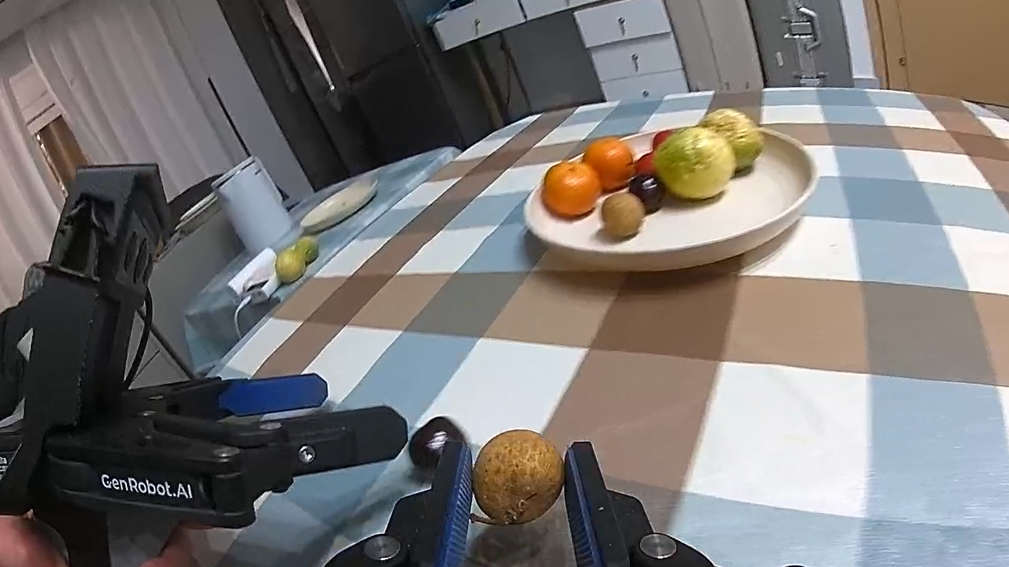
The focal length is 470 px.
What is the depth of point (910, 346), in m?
0.151
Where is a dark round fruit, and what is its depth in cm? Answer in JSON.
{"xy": [645, 187], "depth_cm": 28.9}
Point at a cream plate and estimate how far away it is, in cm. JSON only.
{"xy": [341, 205], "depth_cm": 95.5}
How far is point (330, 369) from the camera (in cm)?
30.1
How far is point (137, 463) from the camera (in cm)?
9.5
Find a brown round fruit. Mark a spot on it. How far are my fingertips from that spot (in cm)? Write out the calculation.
Where the fingertips would meet: pixel (519, 473), depth ≈ 12.9 cm
Brown round fruit: pixel (517, 472), depth ≈ 11.8 cm
Ahead = object depth - fingertip depth = 11.8 - 12.9 = -1.1 cm
Right of the fingertips ≈ -0.1 cm
Down from the fingertips ≈ -0.4 cm
Total distance = sqrt(ahead^2 + right^2 + down^2) = sqrt((-1.1)^2 + (-0.1)^2 + (-0.4)^2) = 1.2 cm
